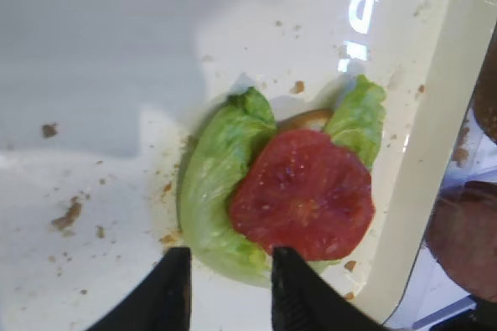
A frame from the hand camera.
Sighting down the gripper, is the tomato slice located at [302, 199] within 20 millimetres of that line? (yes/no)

no

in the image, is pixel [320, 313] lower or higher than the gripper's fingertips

lower

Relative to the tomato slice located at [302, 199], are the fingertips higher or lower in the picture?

lower

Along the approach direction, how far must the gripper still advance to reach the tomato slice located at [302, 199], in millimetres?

~71 millimetres

